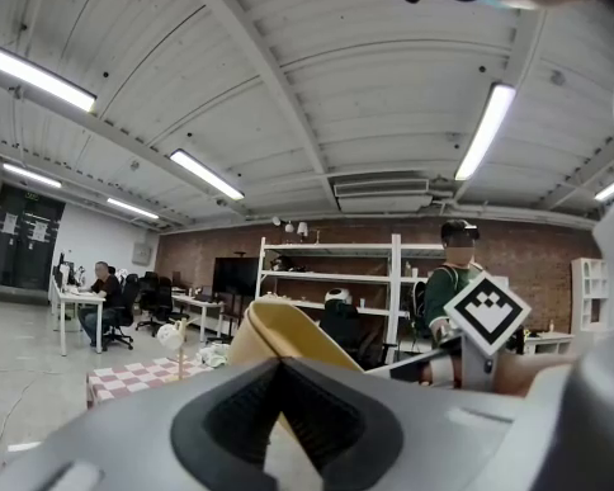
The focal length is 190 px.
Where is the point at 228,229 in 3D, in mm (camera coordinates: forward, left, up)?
(4216, 1801, 414)

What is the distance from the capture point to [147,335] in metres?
2.461

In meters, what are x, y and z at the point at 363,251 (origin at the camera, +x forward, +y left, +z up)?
(2.853, -0.842, -0.087)

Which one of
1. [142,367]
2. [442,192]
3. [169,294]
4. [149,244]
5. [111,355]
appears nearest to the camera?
[142,367]

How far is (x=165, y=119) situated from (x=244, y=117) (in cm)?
92.8

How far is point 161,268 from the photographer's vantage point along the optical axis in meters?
4.652

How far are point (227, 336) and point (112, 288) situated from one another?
2.314m

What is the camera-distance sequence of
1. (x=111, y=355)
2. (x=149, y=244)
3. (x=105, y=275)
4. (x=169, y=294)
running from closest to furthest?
(x=111, y=355) < (x=105, y=275) < (x=169, y=294) < (x=149, y=244)

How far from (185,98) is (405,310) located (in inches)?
135.72

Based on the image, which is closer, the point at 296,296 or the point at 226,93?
the point at 226,93

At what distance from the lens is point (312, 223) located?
11.811 feet

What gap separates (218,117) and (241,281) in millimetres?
2567

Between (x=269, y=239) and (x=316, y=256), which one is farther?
(x=269, y=239)

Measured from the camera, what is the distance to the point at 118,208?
3419 millimetres

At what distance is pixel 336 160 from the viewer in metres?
2.512

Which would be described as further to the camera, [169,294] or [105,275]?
[169,294]

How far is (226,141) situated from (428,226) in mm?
3226

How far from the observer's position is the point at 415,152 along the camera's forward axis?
2197 mm

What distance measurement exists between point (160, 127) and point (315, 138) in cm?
185.1

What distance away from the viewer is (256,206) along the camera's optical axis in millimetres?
3894

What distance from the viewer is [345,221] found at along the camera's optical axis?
134.61 inches

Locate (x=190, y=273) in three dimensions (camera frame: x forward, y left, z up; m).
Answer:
(4.222, 2.915, -0.667)

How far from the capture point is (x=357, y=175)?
2725mm
